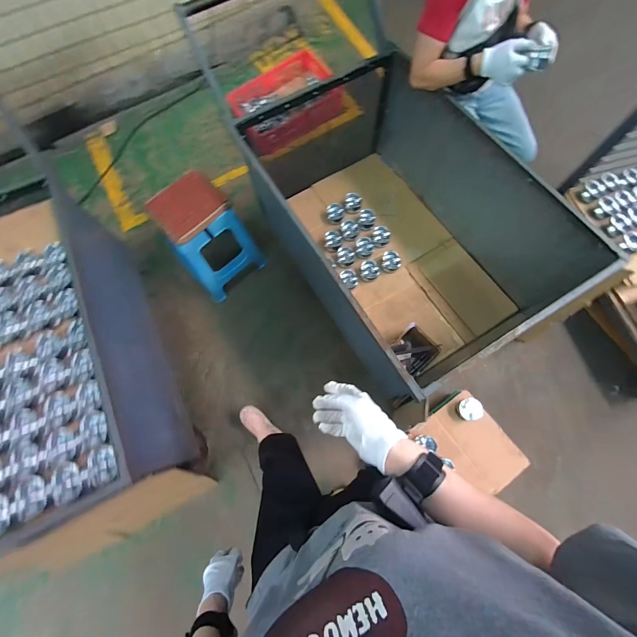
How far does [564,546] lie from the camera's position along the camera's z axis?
288 mm

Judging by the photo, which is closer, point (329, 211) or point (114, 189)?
point (329, 211)

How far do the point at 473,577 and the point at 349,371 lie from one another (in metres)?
1.19

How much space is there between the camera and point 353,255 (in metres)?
1.34

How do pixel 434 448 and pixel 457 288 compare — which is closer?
pixel 434 448

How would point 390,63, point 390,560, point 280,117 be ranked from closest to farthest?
1. point 390,560
2. point 390,63
3. point 280,117

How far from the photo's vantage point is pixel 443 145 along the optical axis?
1207mm

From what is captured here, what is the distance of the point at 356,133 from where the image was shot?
1821 mm

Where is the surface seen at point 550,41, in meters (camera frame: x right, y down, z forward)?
(0.676, -0.808, 0.873)

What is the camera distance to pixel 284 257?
1.54 metres

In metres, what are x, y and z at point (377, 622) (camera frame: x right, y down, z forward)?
(0.039, 0.202, 0.198)

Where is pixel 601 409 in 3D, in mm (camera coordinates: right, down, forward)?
(1255, 403, 1326)

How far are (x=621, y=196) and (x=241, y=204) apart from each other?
72.72 inches

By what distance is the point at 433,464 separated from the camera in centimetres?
37.0

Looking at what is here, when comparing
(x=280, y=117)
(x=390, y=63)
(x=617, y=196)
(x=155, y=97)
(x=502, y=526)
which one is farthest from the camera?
(x=155, y=97)

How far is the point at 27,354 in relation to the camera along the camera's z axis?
0.90m

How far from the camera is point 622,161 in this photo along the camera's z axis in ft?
4.03

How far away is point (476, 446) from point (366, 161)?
4.497 feet

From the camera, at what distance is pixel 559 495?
1.15 m

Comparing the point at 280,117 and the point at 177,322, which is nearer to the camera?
the point at 177,322

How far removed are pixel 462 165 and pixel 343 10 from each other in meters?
1.54

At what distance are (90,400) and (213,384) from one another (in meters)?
0.64

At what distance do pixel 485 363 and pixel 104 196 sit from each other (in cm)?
229.0
